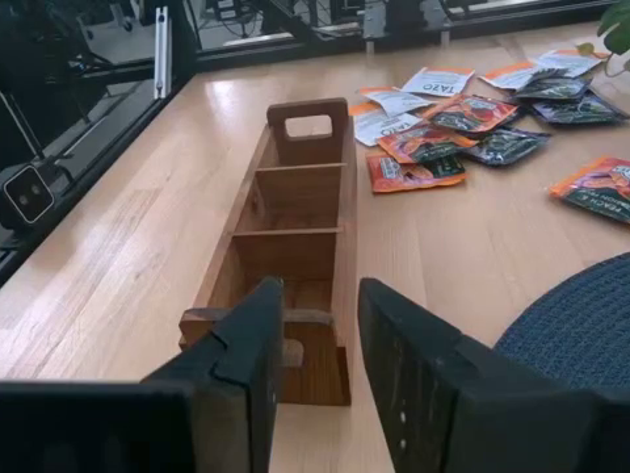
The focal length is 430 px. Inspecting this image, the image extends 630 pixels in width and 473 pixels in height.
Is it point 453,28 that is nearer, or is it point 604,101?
point 604,101

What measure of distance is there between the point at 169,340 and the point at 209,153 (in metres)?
0.245

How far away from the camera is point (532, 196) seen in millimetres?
329

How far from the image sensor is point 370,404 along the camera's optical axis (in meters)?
0.212

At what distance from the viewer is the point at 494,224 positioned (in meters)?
0.308

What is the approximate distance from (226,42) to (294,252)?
0.579 meters

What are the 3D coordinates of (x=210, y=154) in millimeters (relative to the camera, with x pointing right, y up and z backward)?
(-111, 86, -438)

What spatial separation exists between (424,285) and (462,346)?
7.92 inches

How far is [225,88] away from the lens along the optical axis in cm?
59.5

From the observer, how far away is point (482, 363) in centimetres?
6.7

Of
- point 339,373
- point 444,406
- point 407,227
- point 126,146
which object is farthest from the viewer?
point 126,146

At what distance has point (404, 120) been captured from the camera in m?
0.444

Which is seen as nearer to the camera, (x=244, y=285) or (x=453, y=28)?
(x=244, y=285)

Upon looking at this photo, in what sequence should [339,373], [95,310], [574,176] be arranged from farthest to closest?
[574,176], [95,310], [339,373]

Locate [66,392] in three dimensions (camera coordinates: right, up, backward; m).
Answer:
(-0.021, -0.013, -0.033)

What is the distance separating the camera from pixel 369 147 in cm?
41.1

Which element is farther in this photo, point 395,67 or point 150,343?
point 395,67

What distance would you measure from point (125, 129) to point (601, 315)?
508 millimetres

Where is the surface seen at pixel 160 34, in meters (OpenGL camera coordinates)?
(-0.235, 0.307, -0.621)

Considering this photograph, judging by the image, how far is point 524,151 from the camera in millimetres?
373

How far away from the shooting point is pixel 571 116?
1.342 ft

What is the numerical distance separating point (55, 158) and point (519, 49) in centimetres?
58.8

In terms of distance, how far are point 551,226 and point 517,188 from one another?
0.159 feet
